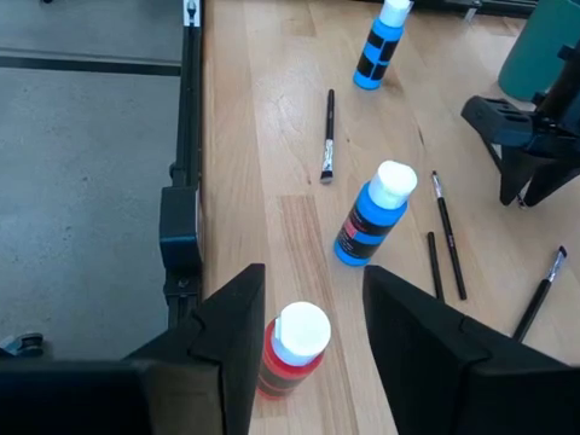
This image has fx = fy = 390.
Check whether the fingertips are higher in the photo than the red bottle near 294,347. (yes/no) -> yes
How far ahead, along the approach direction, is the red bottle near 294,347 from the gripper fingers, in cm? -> 5.5 cm
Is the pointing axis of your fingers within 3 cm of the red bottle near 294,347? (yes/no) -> no
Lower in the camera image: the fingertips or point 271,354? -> point 271,354
